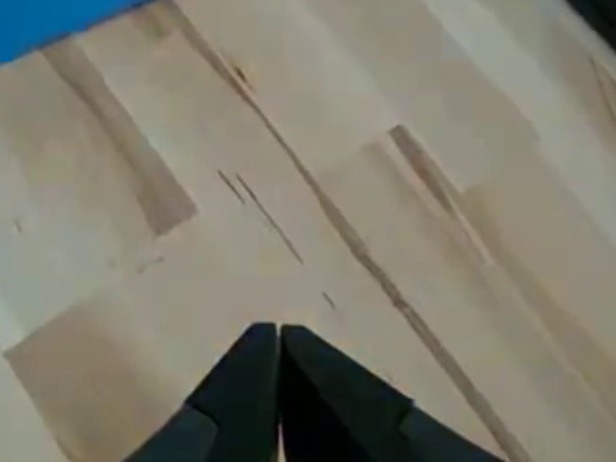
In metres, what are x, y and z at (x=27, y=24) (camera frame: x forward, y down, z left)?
(0.246, -0.085, 0.115)

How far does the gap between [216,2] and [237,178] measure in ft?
0.259

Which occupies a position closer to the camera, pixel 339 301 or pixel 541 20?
pixel 339 301

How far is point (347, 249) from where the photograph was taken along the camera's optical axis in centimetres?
23.9

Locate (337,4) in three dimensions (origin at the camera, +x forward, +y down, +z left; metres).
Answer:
(0.271, -0.095, -0.011)

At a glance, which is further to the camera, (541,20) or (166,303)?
(541,20)

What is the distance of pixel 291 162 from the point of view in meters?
0.246

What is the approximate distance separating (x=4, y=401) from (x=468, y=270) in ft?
0.572

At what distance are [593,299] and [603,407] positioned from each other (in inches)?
1.55

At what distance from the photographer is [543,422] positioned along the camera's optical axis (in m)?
0.231

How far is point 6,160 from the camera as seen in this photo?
0.747 ft

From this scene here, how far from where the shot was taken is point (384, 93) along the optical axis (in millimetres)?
261

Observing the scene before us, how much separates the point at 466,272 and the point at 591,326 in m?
0.050

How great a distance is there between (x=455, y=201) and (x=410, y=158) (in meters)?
0.024

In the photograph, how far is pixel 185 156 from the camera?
24.0 centimetres

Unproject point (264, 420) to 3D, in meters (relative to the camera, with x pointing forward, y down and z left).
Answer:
(0.070, 0.021, 0.005)

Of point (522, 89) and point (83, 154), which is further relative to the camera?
point (522, 89)

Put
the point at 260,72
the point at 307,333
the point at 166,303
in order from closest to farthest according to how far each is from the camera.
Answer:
1. the point at 307,333
2. the point at 166,303
3. the point at 260,72

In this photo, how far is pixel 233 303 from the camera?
0.741ft

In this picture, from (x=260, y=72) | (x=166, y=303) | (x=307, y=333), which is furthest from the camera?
(x=260, y=72)

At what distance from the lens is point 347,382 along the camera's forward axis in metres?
0.083

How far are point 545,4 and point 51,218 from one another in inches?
8.85

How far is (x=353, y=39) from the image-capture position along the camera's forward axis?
0.267m
